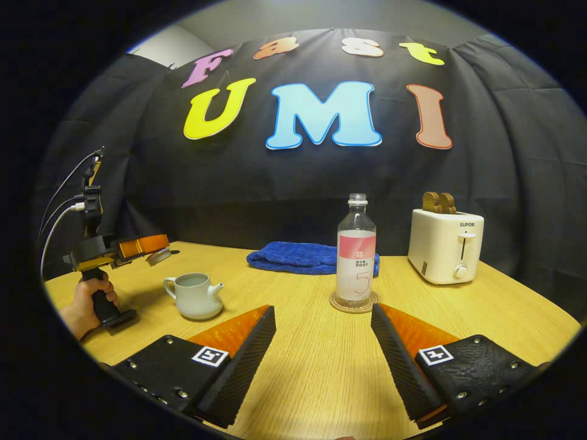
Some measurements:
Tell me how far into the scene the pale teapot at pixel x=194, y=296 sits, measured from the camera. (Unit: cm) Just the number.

23.3

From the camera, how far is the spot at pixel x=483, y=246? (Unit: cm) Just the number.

44.2

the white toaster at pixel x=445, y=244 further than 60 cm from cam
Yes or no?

no

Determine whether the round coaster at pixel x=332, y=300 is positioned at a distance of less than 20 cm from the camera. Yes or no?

no

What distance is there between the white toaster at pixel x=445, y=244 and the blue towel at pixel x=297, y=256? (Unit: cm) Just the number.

33.4

